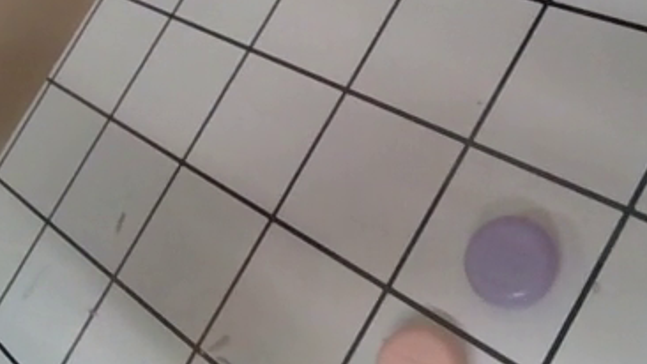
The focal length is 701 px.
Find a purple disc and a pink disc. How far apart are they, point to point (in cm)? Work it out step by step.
Purple disc: at (510, 262), depth: about 36.5 cm
Pink disc: at (421, 357), depth: about 36.9 cm
Offset across the image: about 6.8 cm
Depth offset = 36.9 - 36.5 = 0.4 cm
Total distance = sqrt(offset across the image^2 + depth offset^2) = sqrt(6.8^2 + 0.4^2) = 6.8 cm
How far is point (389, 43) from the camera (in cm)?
47.4
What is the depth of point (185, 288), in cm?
48.5
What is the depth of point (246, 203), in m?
0.486
